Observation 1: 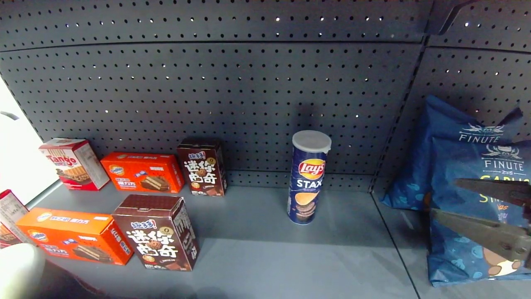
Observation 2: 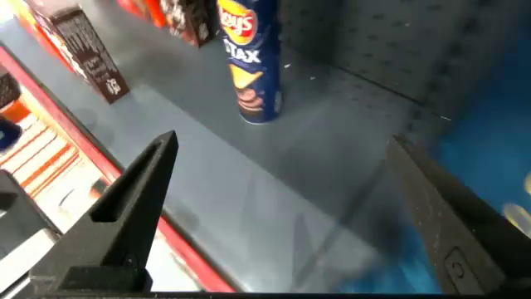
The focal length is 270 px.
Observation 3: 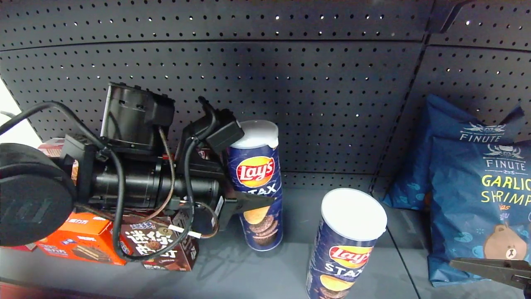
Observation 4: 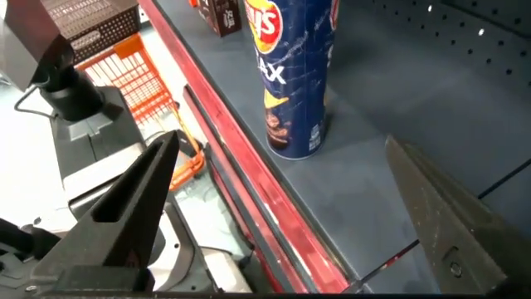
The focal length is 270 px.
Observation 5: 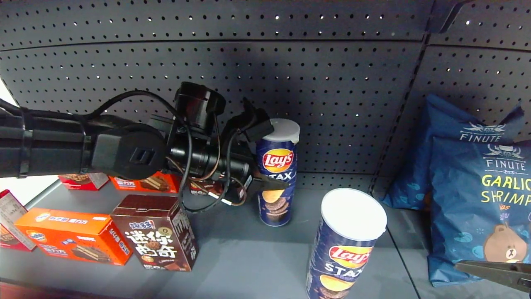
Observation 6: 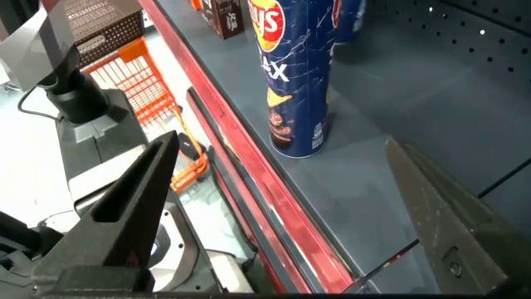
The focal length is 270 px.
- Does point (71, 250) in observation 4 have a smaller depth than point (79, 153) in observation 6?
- Yep.
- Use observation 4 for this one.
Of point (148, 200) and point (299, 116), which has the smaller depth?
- Point (148, 200).
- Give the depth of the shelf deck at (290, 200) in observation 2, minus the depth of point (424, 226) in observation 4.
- 24.4 cm.
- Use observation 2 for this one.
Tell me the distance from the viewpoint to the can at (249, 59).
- Approx. 30.3 cm.
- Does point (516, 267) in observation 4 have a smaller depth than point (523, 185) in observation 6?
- Yep.
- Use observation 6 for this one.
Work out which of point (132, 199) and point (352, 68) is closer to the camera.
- Point (132, 199).
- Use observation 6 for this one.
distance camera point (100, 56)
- Approx. 69.5 cm.
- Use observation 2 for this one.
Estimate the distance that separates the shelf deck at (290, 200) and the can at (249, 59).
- Approx. 17.5 cm.
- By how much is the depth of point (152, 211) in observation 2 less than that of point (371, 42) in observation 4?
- 31.0 cm.
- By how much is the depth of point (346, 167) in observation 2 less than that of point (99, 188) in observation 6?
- 8.7 cm.
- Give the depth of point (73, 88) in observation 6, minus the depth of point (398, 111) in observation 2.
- 9.9 cm.
